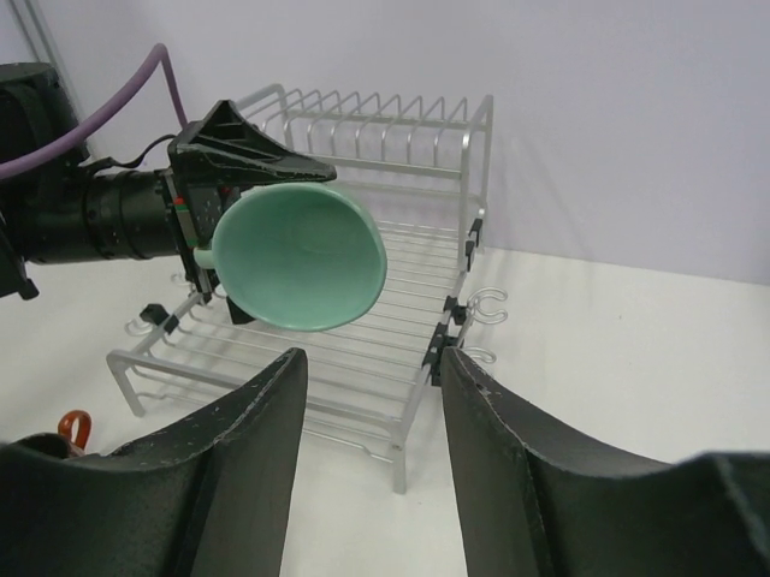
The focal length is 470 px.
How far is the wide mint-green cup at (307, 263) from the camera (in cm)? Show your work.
Actual span ≈ 8.7 cm
Endpoints: (242, 198), (359, 315)
Apparent span = √((359 − 242)² + (315 − 198)²) = 165 px
Distance from the camera = focal length × actual span ÷ apparent span = 470 × 8.7 ÷ 165 = 24.8 cm
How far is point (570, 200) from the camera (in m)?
0.656
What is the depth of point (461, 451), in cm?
11.2
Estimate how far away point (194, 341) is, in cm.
59.4
